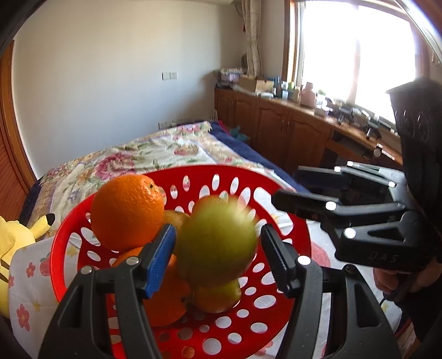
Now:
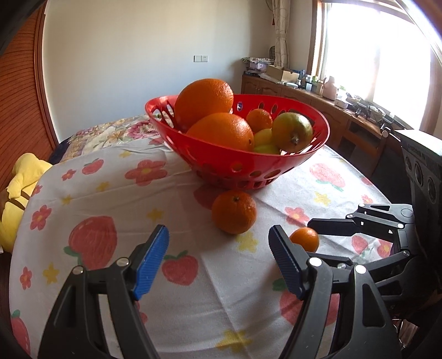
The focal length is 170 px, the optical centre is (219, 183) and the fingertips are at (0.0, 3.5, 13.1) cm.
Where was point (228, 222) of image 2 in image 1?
out of view
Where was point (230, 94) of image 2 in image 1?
[157, 198]
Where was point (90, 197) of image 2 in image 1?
[53, 310]
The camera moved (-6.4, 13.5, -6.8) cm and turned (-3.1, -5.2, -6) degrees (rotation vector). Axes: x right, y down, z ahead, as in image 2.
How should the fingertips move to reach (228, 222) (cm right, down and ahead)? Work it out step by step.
In image 1: out of view, so can't triangulate
Depth by eye ≈ 15.7 cm
Right of the camera = (x - centre x) × depth / focal length = (228 - 219) × 15.7 / 170 = 0.8 cm
Down from the camera = (y - centre y) × depth / focal length = (222 - 183) × 15.7 / 170 = 3.6 cm
Offset = (right, down, depth) - fingertips = (0.8, 3.6, 15.7) - (0.0, 3.5, 13.1) = (0.8, 0.1, 2.6) cm
Between the fingers? no
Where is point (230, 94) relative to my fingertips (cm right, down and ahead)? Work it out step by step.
In image 1: (157, 198)
Lens distortion: too large to triangulate
Depth by eye ≈ 22.5 cm
Right of the camera ≈ 1.6 cm
Down from the camera ≈ -13.1 cm
Offset = (right, down, depth) - fingertips = (1.6, -13.1, 22.5) - (0.0, 3.5, 13.1) = (1.6, -16.6, 9.4) cm
Between the fingers? no
